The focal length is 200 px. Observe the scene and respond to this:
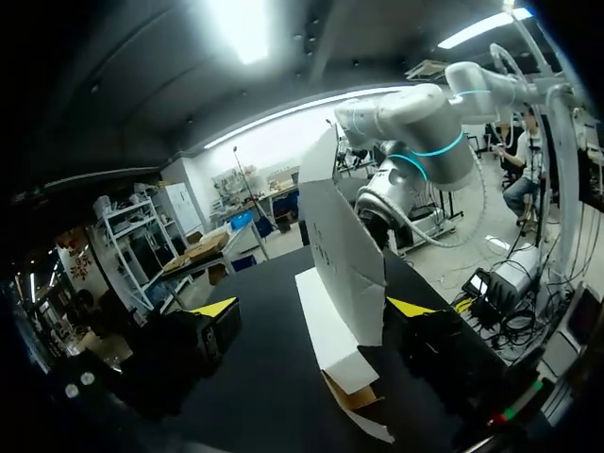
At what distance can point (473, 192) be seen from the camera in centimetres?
229.0

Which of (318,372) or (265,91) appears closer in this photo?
(318,372)

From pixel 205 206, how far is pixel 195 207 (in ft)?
0.958

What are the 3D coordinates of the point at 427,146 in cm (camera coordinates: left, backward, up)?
(-18.0, -24.8, 13.4)

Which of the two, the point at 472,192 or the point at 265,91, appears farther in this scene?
the point at 265,91

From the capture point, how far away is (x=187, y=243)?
3.372 m

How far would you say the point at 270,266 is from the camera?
78.4 cm

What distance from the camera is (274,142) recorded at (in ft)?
14.610

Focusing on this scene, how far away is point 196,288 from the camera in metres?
2.861

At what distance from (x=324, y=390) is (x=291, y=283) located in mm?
379

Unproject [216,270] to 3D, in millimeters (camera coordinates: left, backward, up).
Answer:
(1031, -1978, -408)

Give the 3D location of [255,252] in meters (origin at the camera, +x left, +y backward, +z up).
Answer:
(1.008, -3.505, -0.350)

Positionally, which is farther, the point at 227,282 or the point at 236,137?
the point at 236,137

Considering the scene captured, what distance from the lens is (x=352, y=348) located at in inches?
6.30

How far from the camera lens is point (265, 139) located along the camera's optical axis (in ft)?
14.452

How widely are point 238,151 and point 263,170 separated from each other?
32.82 inches

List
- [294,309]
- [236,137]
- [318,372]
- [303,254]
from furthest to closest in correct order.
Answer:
[236,137], [303,254], [294,309], [318,372]

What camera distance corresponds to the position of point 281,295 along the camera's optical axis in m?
0.563

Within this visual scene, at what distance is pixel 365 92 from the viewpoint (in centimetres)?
406.5

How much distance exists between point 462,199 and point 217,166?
5.197 m

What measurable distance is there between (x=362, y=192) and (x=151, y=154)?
4.421 m

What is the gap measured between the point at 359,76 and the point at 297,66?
1.593m

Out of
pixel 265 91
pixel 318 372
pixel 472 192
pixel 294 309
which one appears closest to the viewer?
pixel 318 372
